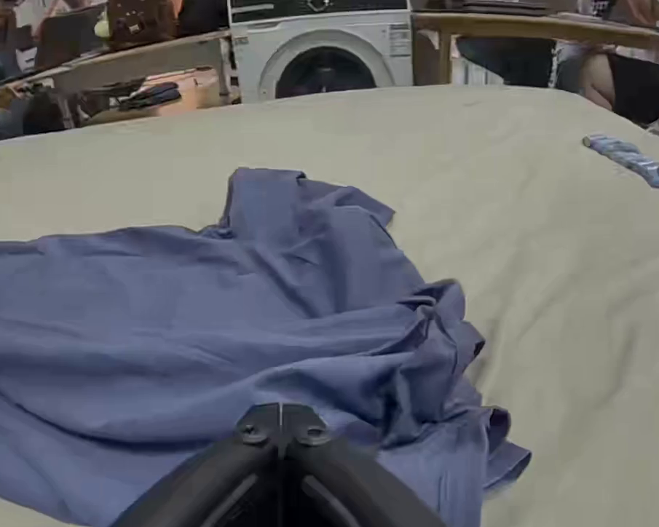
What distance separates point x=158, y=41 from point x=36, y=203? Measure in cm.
Around 94.3 cm.
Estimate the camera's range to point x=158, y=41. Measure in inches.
I'd estimate 46.4 in.
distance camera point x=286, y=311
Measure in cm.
30.3 cm, roughly.
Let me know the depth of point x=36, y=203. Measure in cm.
Looks like 51.7 cm.
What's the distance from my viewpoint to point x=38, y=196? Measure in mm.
Around 538 mm.
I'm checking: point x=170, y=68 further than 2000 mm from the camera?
no
